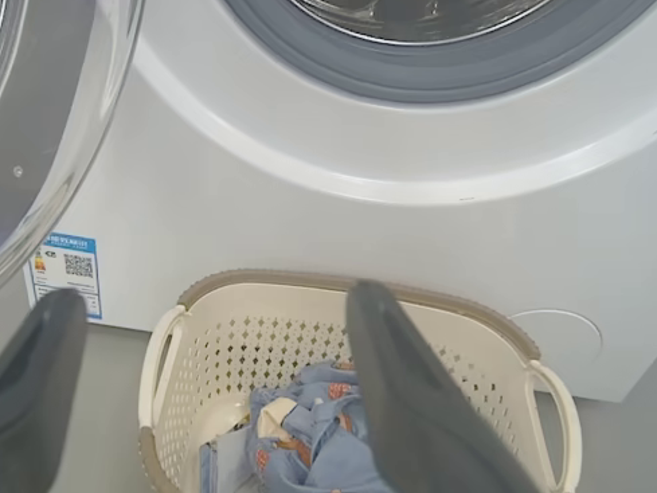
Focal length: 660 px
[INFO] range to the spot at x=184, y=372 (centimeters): 52
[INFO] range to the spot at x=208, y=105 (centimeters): 47
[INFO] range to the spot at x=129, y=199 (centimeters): 51
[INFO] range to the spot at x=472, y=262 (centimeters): 55
